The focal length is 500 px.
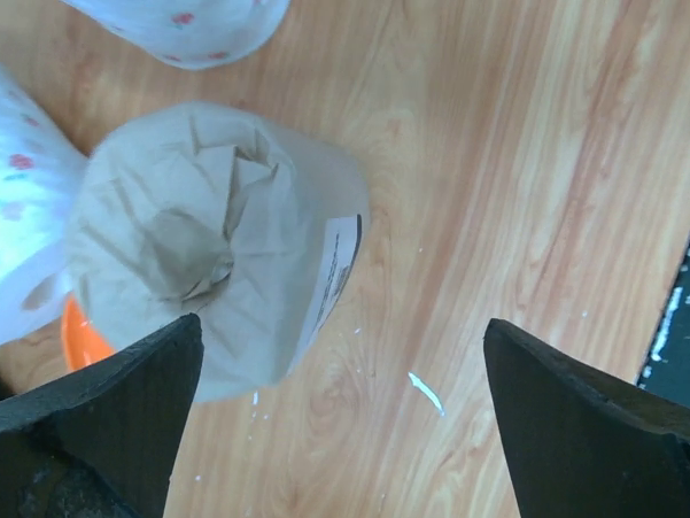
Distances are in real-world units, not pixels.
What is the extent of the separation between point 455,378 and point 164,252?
18.6 cm

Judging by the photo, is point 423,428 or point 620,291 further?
point 423,428

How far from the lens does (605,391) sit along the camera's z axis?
0.09 meters

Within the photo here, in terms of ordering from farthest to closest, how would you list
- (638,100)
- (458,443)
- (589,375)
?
(458,443), (638,100), (589,375)

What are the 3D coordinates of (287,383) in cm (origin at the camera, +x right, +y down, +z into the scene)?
(-3.5, 7.7, 30.6)

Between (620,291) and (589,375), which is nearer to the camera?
(589,375)

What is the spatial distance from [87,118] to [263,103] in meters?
0.11

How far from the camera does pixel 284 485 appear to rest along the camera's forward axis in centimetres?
31.4

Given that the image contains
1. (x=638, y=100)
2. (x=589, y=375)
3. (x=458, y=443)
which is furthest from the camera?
(x=458, y=443)

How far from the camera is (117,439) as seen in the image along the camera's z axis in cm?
9.2

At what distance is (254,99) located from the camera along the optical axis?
0.29 m

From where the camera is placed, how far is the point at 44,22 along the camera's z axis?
0.988 ft

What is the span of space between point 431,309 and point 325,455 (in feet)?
0.37

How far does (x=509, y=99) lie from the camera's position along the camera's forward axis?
0.27 m

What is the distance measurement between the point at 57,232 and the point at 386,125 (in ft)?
0.57

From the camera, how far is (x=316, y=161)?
7.77 inches

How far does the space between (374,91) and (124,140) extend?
0.15 meters

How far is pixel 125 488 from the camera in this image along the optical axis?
96mm

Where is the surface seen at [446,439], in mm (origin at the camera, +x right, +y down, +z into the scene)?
(61, 109, 296)

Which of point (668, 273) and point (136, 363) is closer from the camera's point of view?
point (136, 363)

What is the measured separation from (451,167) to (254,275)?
146 millimetres

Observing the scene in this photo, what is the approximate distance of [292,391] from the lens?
1.005ft

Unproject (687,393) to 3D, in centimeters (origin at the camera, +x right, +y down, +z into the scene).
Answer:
(19.3, 7.6, 27.4)
